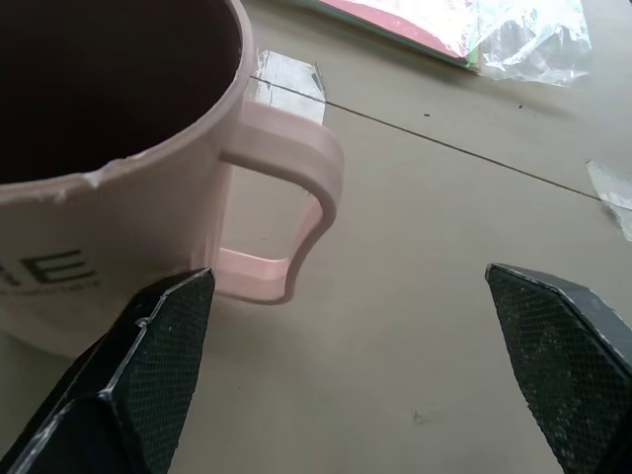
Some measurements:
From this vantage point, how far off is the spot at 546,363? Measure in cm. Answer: Somewhere near 7.5 cm.
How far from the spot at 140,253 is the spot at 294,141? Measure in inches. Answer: Somewhere around 1.6 in.
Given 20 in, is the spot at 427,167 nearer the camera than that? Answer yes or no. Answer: yes
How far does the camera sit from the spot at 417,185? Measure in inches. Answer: It's about 7.9 in away.
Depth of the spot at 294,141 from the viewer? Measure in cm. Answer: 8.7 cm or so.
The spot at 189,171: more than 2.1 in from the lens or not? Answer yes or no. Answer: yes
